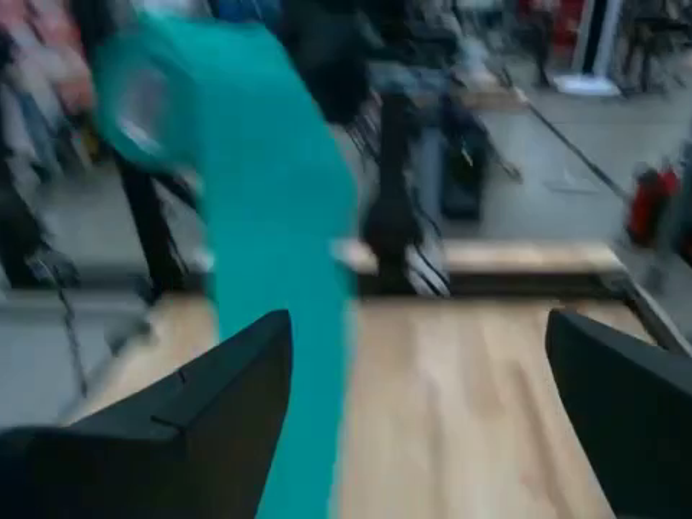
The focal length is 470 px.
Prompt: Does the spot at (642,369) lie farther from the camera than the spot at (609,209)?
Response: no

Prompt: Find which of the spot at (584,56) and the spot at (261,410) lies farther from the camera.
Response: the spot at (584,56)

Prompt: How far from the camera would you say the spot at (526,349) is?
Response: approx. 62.3 cm

Prompt: Is the spot at (512,446) out past 20 cm from the camera?
Response: yes

Prompt: Estimate the real-world distance between the spot at (512,446) and the spot at (584,56).
Response: approx. 357.1 cm

Prompt: Could you work out the distance between the spot at (642,369) and the spot at (526,349)?
Response: approx. 59.9 cm

Prompt: Let me know whether the spot at (496,443) is farther from the camera than 20 cm.
Response: yes

